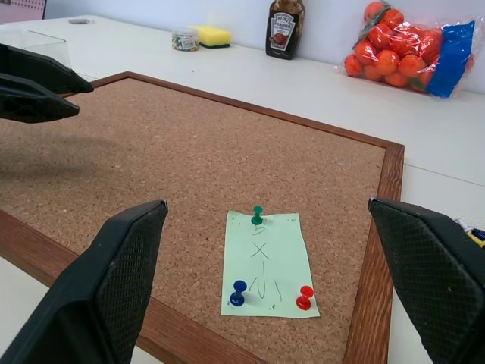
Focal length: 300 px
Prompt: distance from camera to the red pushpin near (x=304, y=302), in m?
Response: Approx. 0.159 m.

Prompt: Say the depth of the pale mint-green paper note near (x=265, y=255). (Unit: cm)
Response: Approx. 18.2 cm.

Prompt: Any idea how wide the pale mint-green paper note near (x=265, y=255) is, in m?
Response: Approx. 0.050 m.

